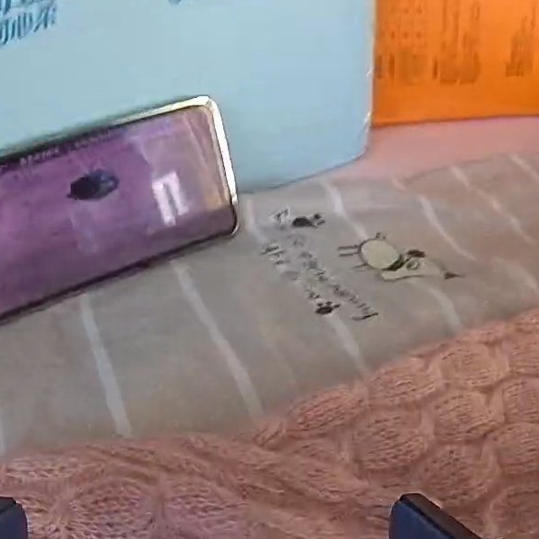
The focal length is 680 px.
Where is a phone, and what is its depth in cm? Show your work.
Pixel: (18, 230)
Edges: (49, 140), (99, 281)
Size in pixels = sqrt((99 - 49)^2 + (281 - 140)^2) = 150 px
True size ≈ 7.0 cm
Distance from the camera = focal length * true size / size in pixels = 680 * 7.0 / 150 = 31.7 cm
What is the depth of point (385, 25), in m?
0.42
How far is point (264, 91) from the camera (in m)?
0.35
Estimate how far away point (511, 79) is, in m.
0.45
